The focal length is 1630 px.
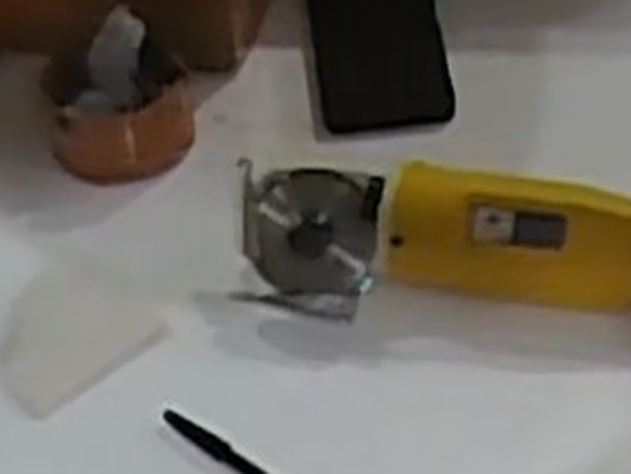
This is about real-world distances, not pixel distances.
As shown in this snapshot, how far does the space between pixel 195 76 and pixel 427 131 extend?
14.2 centimetres

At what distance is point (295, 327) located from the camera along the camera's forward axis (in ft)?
2.75

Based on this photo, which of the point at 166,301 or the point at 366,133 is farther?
the point at 366,133

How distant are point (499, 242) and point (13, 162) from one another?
11.64 inches

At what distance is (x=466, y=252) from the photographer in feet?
2.67

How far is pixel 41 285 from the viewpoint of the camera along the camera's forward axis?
876 mm

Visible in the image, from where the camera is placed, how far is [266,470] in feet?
2.57

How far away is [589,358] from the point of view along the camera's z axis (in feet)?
2.67

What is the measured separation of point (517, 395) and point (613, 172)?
0.804ft

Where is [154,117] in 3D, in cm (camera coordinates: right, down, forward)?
(-9.2, -6.8, 95.2)

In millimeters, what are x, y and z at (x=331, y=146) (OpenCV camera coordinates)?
(10, -53, 958)

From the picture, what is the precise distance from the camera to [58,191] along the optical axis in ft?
3.07

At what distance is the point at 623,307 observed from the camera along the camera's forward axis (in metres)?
0.82

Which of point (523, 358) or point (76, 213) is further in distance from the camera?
point (76, 213)

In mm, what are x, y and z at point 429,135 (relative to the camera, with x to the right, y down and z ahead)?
(67, -59, 959)

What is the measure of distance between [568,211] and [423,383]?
0.370 ft

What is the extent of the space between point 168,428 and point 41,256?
15.0 cm

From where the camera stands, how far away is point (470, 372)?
811 millimetres

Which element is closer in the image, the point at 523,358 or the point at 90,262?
the point at 523,358

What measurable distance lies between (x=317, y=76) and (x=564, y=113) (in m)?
0.16

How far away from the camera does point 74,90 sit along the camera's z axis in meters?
0.97
